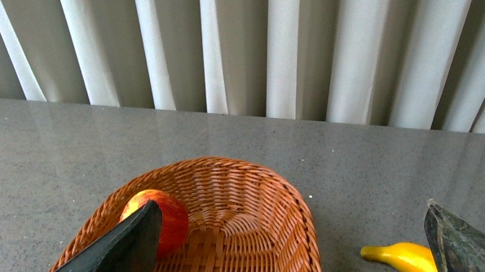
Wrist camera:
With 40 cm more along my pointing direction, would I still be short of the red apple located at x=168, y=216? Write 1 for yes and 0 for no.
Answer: 0
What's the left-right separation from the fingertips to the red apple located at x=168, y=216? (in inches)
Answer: Something like 4.0 in left.
